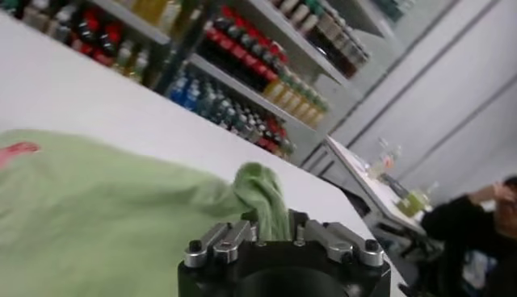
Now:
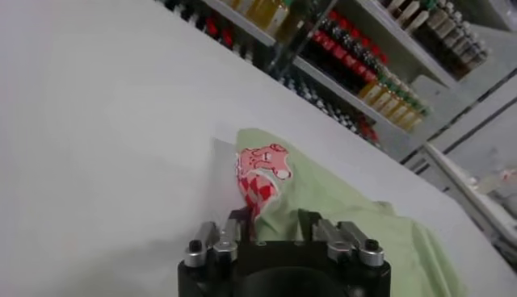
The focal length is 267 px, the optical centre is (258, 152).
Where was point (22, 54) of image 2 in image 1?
out of view
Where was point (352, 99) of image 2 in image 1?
[256, 98]
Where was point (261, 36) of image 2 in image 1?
[153, 34]
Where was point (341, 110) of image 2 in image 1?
[250, 108]
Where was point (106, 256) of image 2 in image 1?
out of view
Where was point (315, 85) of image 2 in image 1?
[222, 84]
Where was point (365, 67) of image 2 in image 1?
[266, 66]
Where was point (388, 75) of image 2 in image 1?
[288, 74]
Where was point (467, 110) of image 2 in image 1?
[357, 106]
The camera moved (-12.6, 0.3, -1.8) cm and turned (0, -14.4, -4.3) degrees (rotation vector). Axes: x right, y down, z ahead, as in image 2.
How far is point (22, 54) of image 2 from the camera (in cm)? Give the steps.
In image 1: out of view, so can't triangulate
Estimated depth ≈ 20.3 cm
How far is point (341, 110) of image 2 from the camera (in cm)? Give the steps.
In image 1: (250, 108)
Lens distortion: small
With the camera's turn undone = (250, 108) rotated by (0, 14.4, 4.3) degrees = (321, 109)
Parallax in x = 321 − 341 = -20 px
Pixels from centre = 321 − 258 = 63 px
Depth = (focal length × move right − pixels from centre × move ahead) ÷ parallax = (267 × (-12.6) − 63 × (-1.8)) ÷ (-20) = (-3364.2 − (-113.4)) ÷ (-20) = -3250.8 ÷ (-20) = 162.5 cm
